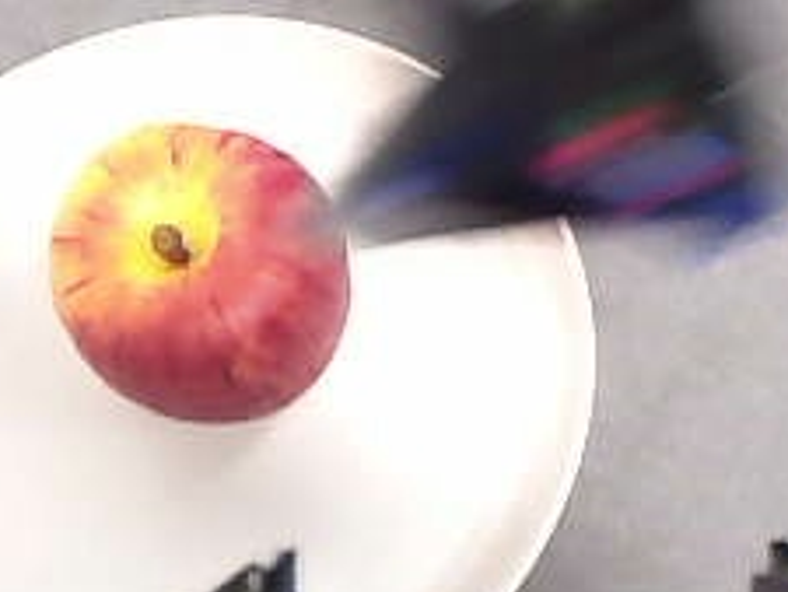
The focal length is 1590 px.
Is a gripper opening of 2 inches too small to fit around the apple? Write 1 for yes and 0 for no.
1

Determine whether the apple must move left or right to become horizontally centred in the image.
Right

